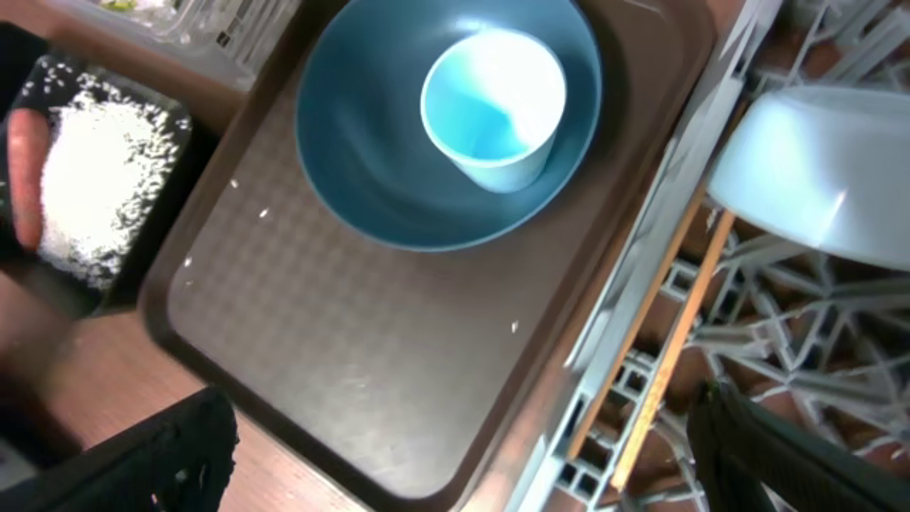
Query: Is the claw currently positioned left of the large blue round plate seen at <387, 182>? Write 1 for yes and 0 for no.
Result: 0
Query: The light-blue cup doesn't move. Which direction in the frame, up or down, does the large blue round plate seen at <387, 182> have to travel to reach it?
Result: Up.
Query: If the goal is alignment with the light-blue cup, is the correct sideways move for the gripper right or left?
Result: Right.
